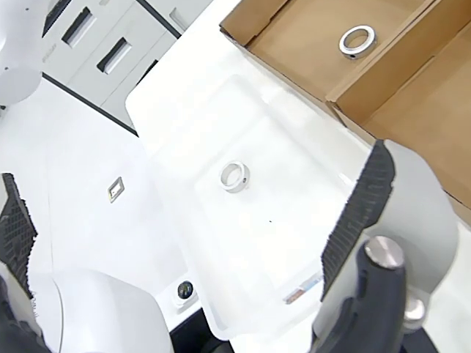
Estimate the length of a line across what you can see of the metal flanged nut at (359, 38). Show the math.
Actual size ≈ 5.6 cm
Endpoints: (341, 51), (373, 29)
Apparent size = √((373 − 341)² + (51 − 29)²) = 39 px
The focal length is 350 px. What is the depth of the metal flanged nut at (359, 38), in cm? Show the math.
Distance from the camera = focal length × actual size ÷ apparent size = 350 × 5.6 ÷ 39 = 50.3 cm
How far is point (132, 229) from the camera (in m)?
1.859
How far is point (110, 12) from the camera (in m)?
1.000
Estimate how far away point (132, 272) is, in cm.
170.3
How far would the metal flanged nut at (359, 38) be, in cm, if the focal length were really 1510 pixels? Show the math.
Distance from the camera = focal length × actual size ÷ apparent size = 1510 × 5.6 ÷ 39 = 216.8 cm
